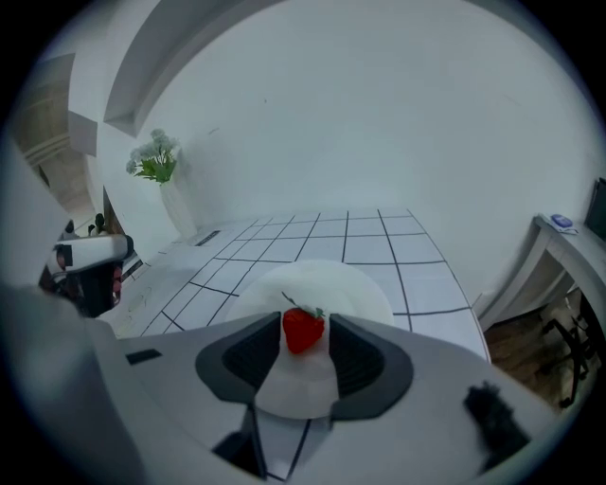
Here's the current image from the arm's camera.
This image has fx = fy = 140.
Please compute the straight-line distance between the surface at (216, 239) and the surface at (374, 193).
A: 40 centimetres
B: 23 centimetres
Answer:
A
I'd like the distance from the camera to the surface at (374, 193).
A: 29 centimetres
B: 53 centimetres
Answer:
A
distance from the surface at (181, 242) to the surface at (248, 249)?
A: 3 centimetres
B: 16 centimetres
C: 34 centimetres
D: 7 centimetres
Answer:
C
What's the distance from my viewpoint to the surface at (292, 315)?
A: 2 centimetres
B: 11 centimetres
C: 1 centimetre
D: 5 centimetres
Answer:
B
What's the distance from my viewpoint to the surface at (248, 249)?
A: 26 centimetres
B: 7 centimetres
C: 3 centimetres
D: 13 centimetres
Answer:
A
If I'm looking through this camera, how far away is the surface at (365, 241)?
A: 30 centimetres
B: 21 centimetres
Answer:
B
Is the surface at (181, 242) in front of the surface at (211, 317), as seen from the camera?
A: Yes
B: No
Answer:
B
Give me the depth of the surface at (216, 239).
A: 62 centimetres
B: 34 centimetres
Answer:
B
